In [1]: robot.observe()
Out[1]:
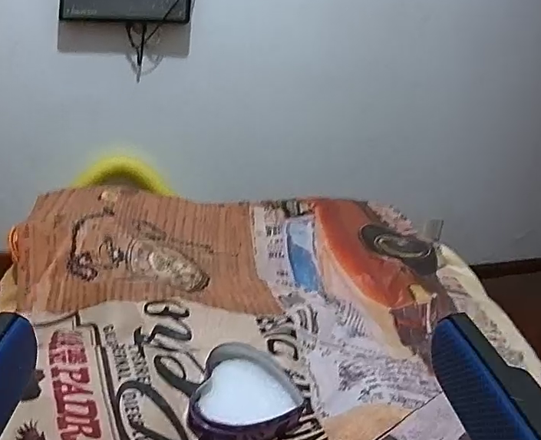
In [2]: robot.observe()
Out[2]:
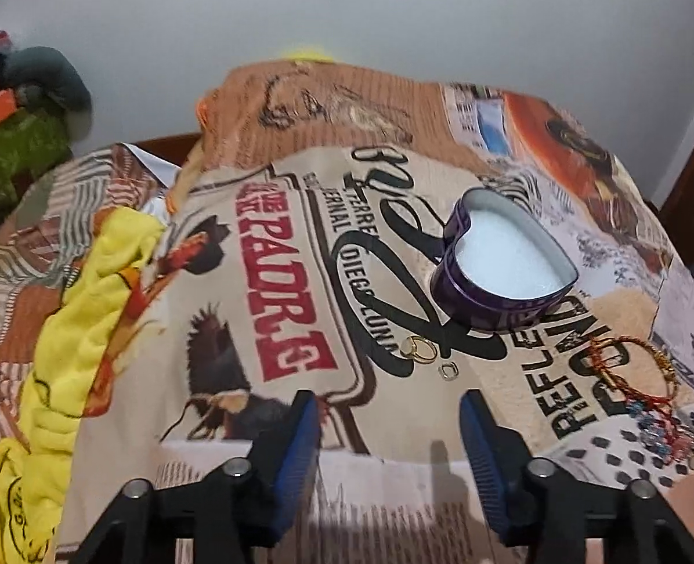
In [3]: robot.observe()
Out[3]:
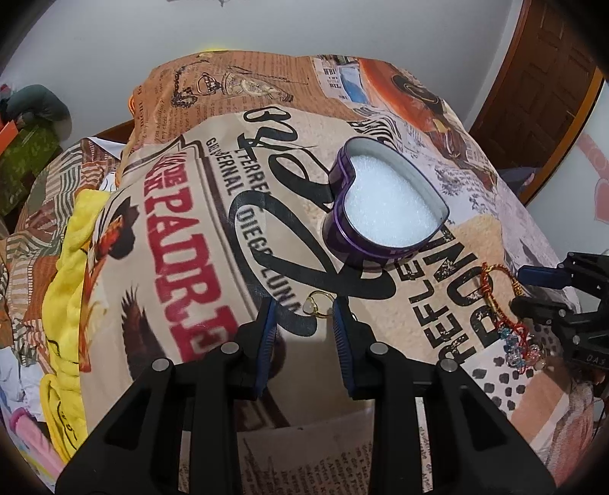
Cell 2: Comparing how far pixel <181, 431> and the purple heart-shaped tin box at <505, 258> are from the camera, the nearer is pixel <181, 431>.
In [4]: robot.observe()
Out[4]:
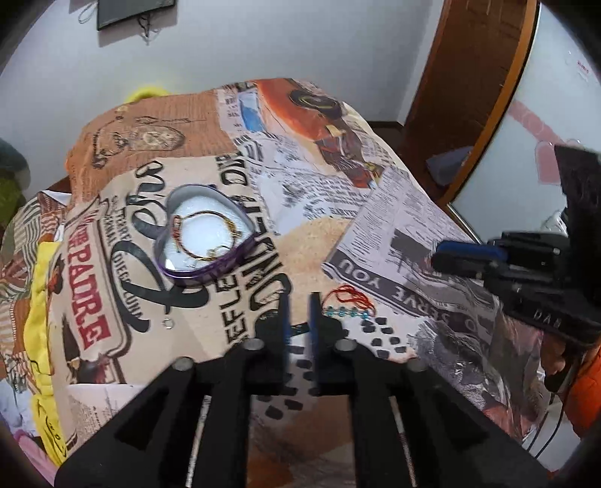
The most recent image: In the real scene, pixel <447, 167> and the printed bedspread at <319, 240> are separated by 62.7 in, point to point.
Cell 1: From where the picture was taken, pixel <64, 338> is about 19.0 in away.
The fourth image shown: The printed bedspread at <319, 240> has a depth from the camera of 8.9 in.
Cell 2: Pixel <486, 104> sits 24.4 in from the camera.
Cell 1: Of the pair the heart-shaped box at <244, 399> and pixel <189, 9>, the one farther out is pixel <189, 9>.
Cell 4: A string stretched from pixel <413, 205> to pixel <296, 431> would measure 13.9 in.
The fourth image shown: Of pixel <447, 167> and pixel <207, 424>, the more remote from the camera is pixel <447, 167>.
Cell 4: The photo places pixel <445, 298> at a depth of 7.9 in.
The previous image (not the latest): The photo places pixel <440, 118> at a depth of 18.0 in.
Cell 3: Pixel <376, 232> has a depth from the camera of 6.0 in.
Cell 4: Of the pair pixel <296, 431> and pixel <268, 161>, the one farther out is pixel <268, 161>.
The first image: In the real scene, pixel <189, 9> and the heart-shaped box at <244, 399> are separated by 48.1 in, point to point.
